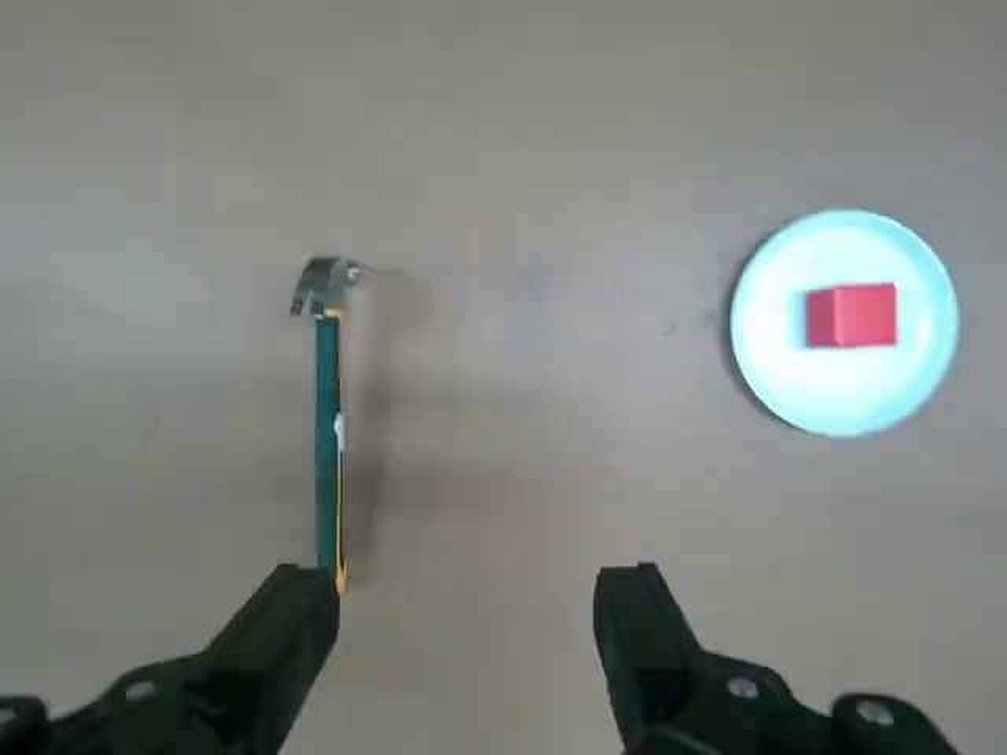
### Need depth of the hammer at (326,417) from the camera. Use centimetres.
Its depth is about 48cm.

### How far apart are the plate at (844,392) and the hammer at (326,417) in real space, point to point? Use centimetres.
It comes to 43cm.

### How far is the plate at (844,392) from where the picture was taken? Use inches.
20in.

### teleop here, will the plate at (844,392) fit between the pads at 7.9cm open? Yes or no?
no

